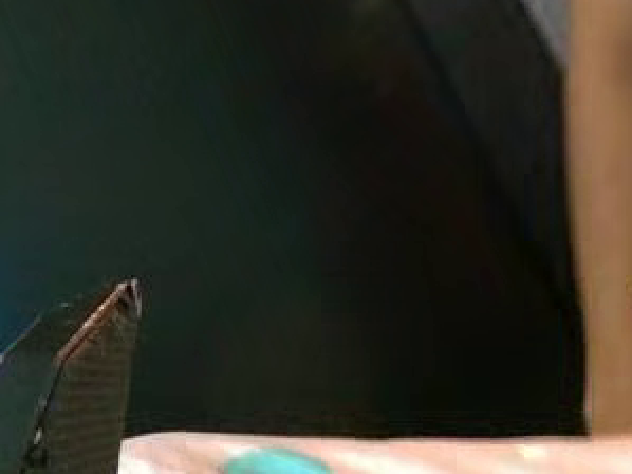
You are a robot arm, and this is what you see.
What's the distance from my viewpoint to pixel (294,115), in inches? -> 34.0 inches
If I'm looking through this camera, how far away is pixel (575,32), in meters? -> 0.550 meters
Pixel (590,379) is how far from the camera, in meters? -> 0.521 meters
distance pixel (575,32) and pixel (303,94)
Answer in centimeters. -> 37.0 centimeters
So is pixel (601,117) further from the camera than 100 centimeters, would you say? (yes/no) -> no
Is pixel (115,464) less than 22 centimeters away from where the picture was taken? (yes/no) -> yes
